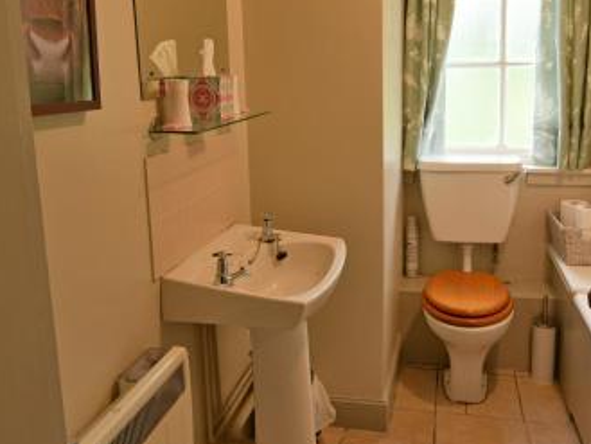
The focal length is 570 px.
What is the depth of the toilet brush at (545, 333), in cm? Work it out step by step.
Edges: (544, 295), (544, 382)
Actual span across the view: about 38.9 cm
Span in the image = 382 - 295 = 87 px
Depth = focal length * actual span / span in the image = 570 * 38.9 / 87 = 254.9 cm
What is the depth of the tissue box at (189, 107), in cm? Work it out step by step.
Edges: (156, 103), (221, 103)
Actual span across the view: about 18.1 cm
Span in the image = 221 - 156 = 65 px
Depth = focal length * actual span / span in the image = 570 * 18.1 / 65 = 158.7 cm
